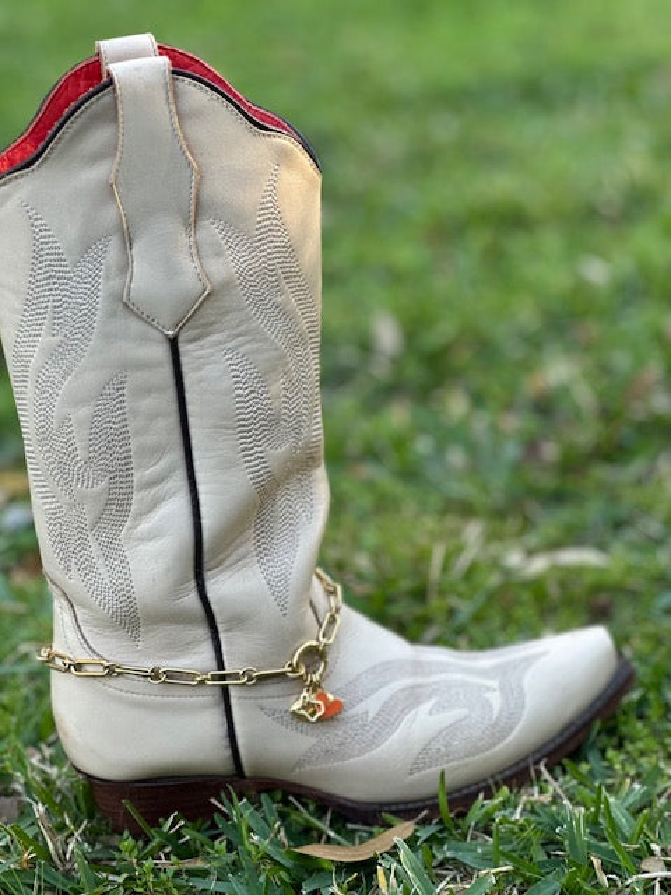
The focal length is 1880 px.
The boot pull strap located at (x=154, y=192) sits 0.782 m from the camera.
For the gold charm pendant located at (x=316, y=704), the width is 0.024 m.
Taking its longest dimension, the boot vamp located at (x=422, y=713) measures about 0.182 m.
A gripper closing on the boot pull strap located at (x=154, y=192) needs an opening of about 0.034 m.
